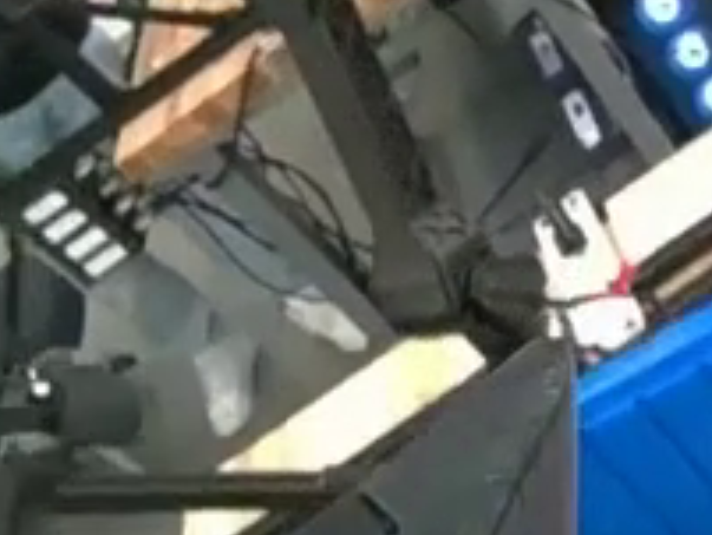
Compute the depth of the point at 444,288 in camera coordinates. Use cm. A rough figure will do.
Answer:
74
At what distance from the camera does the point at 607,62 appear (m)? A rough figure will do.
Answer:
1.91
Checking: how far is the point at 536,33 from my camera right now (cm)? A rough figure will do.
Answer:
250
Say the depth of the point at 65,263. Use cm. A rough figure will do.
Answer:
208
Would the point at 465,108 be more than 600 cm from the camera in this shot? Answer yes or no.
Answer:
no
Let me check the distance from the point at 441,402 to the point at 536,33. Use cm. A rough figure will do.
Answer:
175
